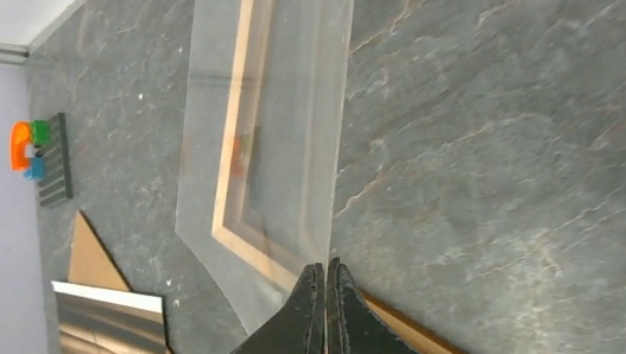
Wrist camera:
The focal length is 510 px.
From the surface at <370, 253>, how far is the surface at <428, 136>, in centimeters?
Best guess: 8.4 centimeters.
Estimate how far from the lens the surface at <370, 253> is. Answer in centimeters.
It's 32.3 centimeters away.
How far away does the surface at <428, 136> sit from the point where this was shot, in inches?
11.4 inches or so.
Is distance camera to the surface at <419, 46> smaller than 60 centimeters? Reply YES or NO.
YES
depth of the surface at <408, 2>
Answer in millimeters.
Estimated at 300 millimeters.
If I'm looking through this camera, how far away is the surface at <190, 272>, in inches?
I'd say 19.6 inches.
